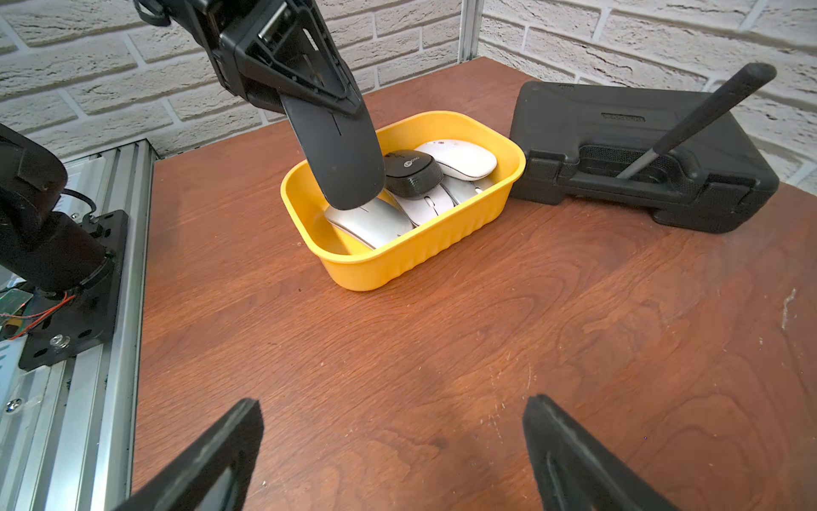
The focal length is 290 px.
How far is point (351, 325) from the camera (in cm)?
26.5
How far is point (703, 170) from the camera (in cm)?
27.1
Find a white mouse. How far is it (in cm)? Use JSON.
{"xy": [466, 162], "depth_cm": 32.8}
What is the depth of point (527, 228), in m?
0.321
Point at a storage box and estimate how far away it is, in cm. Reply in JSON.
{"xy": [361, 268], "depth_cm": 25.2}
